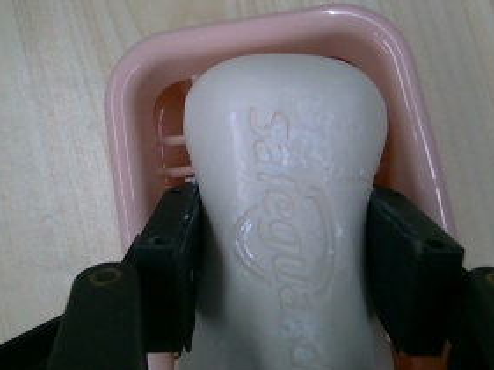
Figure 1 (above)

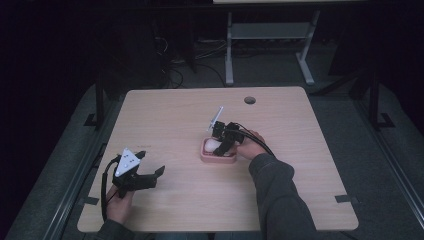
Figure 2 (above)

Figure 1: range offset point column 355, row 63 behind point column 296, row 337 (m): 0.044
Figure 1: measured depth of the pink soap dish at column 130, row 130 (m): 0.100
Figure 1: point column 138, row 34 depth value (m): 0.137
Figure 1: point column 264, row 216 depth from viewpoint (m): 0.068
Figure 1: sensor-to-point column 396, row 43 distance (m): 0.102
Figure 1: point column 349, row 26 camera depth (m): 0.103
